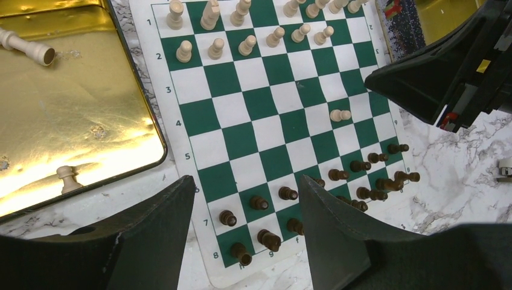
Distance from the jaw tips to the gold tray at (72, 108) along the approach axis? Roughly 10.4 cm
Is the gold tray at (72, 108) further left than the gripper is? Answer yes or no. Yes
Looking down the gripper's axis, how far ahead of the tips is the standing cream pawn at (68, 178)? Roughly 4.7 cm
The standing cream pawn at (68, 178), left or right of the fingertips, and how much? Left 16.2 cm
